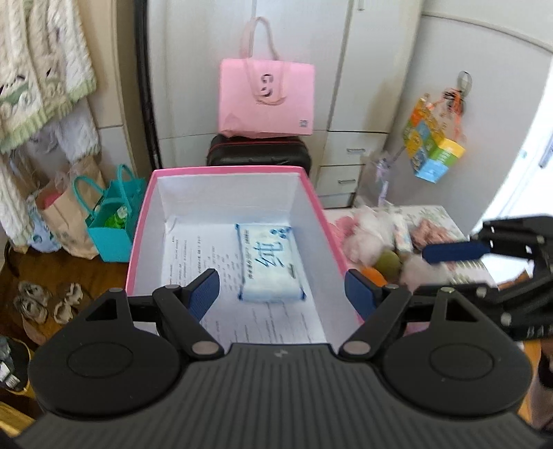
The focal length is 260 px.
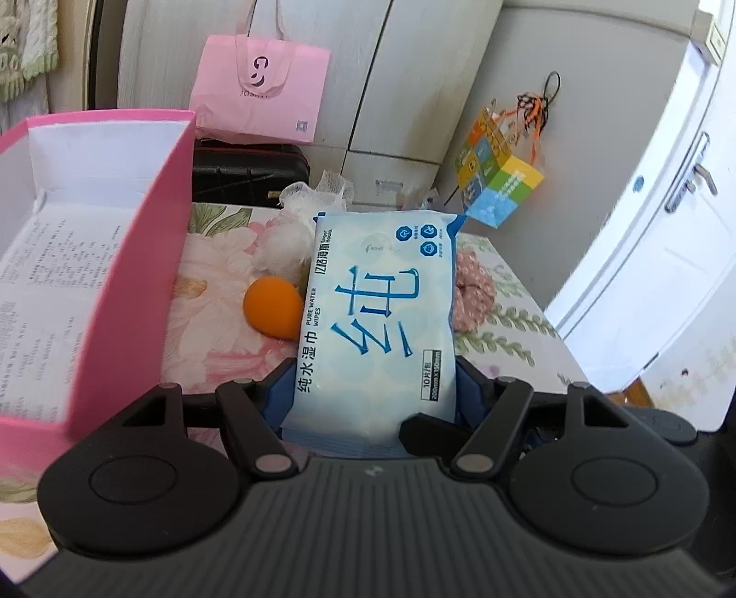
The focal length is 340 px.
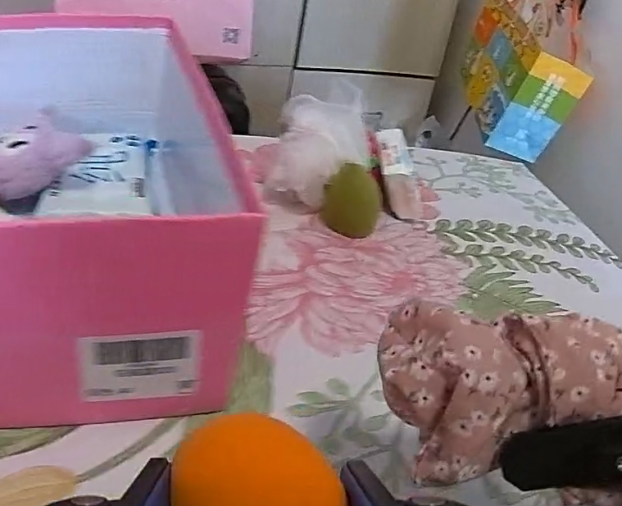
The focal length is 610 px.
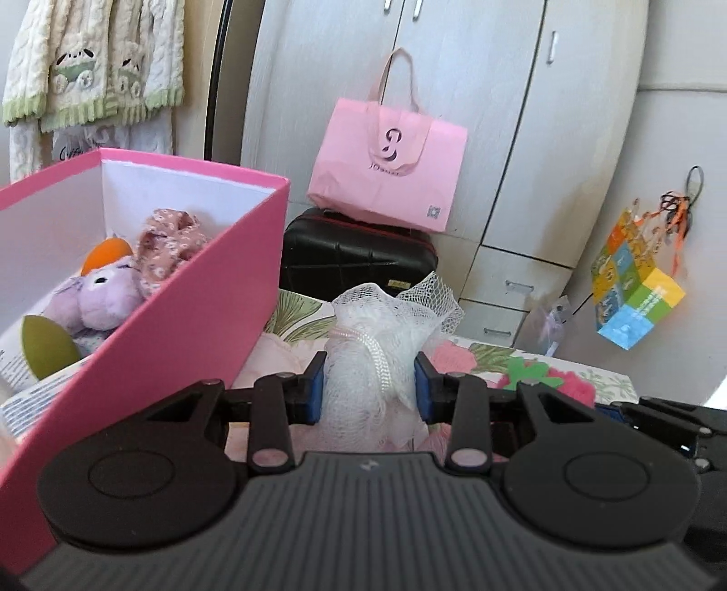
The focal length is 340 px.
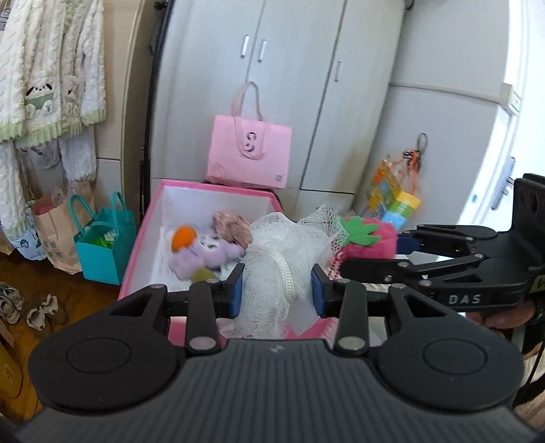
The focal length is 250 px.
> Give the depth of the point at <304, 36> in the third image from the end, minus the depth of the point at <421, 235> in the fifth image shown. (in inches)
37.8
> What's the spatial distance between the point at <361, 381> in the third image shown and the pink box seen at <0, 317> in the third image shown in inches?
7.4
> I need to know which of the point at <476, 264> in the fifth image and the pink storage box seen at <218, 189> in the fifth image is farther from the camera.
pink storage box seen at <218, 189> in the fifth image
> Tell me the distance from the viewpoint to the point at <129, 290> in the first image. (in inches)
7.7
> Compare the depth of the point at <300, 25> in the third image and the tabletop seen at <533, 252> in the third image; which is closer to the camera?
tabletop seen at <533, 252> in the third image
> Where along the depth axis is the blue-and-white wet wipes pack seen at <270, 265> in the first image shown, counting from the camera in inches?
13.3
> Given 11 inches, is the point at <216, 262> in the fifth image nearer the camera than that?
No.
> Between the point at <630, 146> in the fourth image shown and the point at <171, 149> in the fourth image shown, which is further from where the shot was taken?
point at <171, 149> in the fourth image shown
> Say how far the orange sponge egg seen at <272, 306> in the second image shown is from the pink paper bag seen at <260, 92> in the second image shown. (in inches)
26.9
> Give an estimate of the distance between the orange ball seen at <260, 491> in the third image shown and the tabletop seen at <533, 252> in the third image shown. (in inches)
15.8
